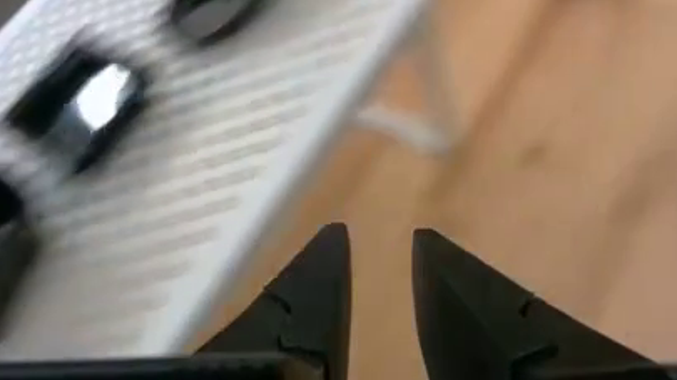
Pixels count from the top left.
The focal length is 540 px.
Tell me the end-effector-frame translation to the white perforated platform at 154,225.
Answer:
Go 3.5 inches to the left, 2.0 inches down and 4.4 inches forward.
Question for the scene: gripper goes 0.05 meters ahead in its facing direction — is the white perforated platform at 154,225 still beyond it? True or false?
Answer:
True
